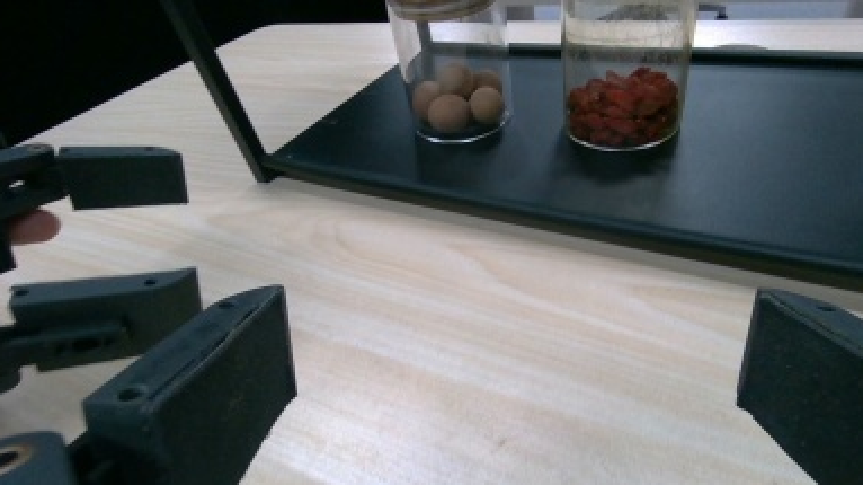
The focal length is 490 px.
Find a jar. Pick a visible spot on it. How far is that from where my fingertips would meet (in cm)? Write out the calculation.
Where the fingertips would meet: at (509, 299), depth ~ 11.2 cm
Jar: at (449, 32), depth ~ 25.3 cm
Ahead = object depth - fingertip depth = 25.3 - 11.2 = 14.1 cm
Right of the fingertips ~ -2.0 cm
Down from the fingertips ~ -13.0 cm
Distance = sqrt(ahead**2 + right**2 + down**2) = sqrt(14.1**2 + (-2.0)**2 + (-13.0)**2) = 19.3 cm
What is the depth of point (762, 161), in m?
0.239
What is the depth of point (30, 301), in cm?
11.9
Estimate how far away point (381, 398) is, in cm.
18.0
